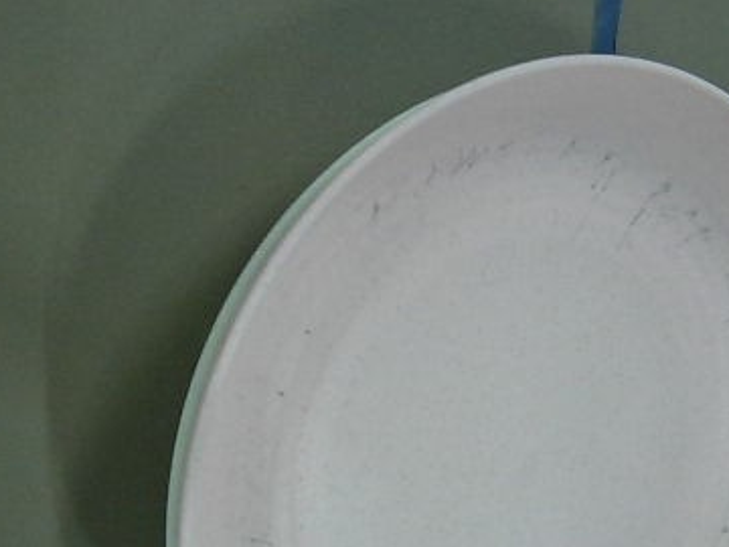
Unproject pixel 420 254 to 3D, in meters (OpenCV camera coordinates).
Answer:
(0.015, -0.005, 0.248)

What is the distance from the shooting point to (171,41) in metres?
0.227

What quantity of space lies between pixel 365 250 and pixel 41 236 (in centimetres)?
7.8

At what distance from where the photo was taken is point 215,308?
238 mm

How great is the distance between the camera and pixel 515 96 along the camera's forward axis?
0.761 ft

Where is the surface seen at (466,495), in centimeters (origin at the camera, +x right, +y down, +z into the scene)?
(2.9, 6.3, 26.5)

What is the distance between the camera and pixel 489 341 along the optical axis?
0.263 m

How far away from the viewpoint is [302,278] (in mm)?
221

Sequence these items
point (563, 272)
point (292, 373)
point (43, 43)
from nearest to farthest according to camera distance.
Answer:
1. point (43, 43)
2. point (292, 373)
3. point (563, 272)

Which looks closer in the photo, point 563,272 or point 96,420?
point 96,420

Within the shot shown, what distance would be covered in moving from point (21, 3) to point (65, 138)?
0.102 feet

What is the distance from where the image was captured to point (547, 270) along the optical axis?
26.9 centimetres

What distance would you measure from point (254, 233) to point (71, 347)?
53 mm

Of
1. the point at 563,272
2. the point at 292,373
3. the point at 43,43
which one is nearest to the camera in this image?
the point at 43,43

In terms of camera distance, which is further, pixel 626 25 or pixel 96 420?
pixel 626 25

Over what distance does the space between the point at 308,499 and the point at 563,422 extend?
0.083 m

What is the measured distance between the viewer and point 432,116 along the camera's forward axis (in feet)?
0.715

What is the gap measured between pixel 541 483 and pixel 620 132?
0.337 ft

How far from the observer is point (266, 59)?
23.9cm

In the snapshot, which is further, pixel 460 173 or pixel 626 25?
pixel 626 25

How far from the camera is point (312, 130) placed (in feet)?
0.807

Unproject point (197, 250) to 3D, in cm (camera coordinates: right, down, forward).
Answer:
(-4.2, -0.6, 23.4)
